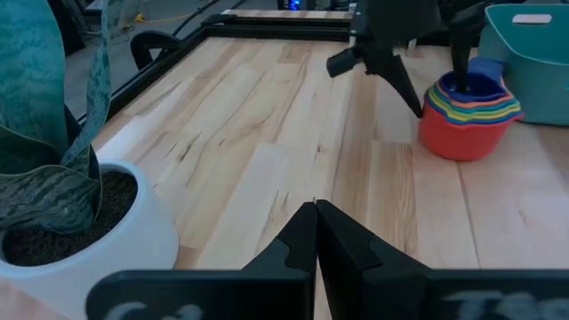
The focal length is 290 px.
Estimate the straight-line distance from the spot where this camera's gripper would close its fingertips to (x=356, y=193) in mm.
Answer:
178

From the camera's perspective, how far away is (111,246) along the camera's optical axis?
0.568ft

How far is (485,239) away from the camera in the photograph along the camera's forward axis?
23.4 cm

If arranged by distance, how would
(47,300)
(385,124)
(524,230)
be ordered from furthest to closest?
1. (385,124)
2. (524,230)
3. (47,300)

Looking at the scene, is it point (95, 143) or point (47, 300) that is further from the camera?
point (95, 143)

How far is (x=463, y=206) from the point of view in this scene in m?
0.259

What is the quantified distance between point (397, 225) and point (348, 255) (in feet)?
0.666

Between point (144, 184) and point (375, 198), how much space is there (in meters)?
0.198

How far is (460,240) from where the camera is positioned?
0.770ft

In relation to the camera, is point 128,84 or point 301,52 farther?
point 301,52

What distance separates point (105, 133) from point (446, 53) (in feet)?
1.790

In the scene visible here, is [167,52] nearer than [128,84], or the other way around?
[128,84]

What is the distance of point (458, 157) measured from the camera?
29.7 cm

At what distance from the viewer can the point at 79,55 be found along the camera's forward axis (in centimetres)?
271.6

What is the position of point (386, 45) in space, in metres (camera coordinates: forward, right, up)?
(0.240, 0.083, 0.098)

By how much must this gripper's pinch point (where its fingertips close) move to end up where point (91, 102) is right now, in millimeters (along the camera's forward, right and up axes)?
(31, -106, 49)

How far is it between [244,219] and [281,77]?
0.273m

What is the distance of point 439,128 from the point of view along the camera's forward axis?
0.286 metres

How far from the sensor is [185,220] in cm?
26.7

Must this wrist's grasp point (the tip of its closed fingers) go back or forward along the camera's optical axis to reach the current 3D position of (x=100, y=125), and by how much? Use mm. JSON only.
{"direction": "forward", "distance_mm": 22}

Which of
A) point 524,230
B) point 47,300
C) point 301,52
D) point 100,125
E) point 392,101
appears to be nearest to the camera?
point 100,125

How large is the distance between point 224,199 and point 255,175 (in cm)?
4.2

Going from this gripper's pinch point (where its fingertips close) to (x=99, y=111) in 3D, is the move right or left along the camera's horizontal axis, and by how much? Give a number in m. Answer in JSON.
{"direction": "left", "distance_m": 0.096}

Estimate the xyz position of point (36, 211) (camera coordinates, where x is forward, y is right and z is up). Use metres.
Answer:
(0.141, -0.124, -0.024)

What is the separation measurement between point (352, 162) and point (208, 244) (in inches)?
6.56

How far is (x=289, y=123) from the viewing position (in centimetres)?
36.9

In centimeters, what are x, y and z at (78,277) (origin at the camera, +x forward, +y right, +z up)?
(16.7, -12.2, -6.7)
